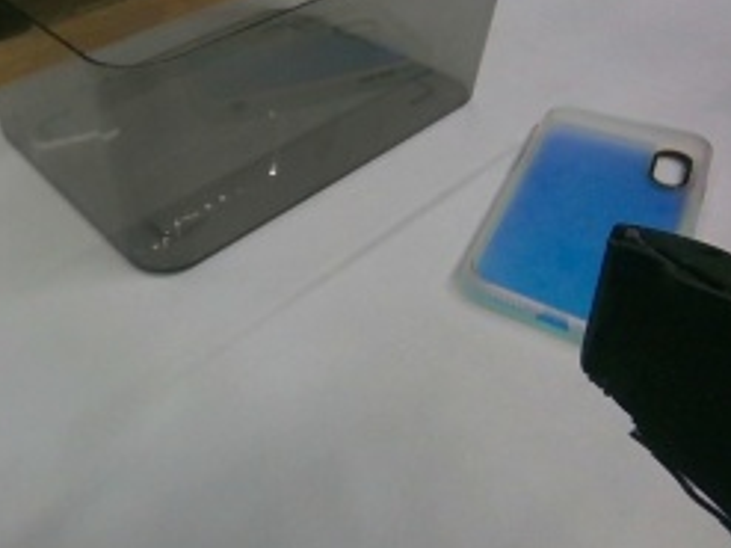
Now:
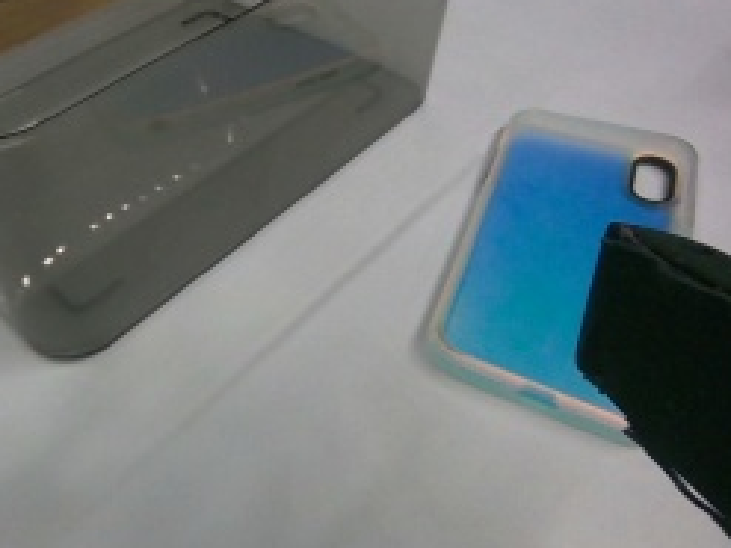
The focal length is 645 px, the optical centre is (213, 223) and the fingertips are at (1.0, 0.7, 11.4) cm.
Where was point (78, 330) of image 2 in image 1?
[168, 251]
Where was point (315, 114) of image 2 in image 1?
[373, 104]
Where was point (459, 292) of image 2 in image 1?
[491, 242]
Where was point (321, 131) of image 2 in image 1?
[378, 117]
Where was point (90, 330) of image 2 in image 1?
[178, 252]
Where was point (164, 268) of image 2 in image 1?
[238, 215]
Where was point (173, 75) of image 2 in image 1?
[253, 63]
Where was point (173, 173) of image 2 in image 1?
[251, 141]
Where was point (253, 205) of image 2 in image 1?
[314, 176]
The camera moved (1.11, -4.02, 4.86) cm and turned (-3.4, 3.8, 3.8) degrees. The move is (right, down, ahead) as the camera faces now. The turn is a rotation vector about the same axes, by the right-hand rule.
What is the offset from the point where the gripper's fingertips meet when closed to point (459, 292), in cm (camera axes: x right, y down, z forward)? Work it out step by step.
In image 1: (491, 242)
Lens distortion: small
Corrected for the turn = (491, 242) rotated by (3.4, -3.8, -3.8) degrees = (441, 187)
Disparity in y = 187 - 292 = -105 px
Pixels from centre = 187 - 223 = -36 px
Depth = (focal length * move down - pixels from centre * move ahead) / disparity = (645 * (-4.02) - (-36) * 4.86) / (-105) = (-2592.9 - (-174.96)) / (-105) = -2417.94 / (-105) = 23.0 cm
Right of the camera = (x - centre x) * depth / focal length = (459 - 213) * 23.0 / 645 = 8.8 cm
Down from the camera = (y - centre y) * depth / focal length = (292 - 223) * 23.0 / 645 = 2.5 cm
Offset = (right, down, depth) - fingertips = (8.8, 2.5, 23.0) - (1.0, 0.7, 11.4) = (7.8, 1.8, 11.6) cm
Would closing now pinch that exact spot? no
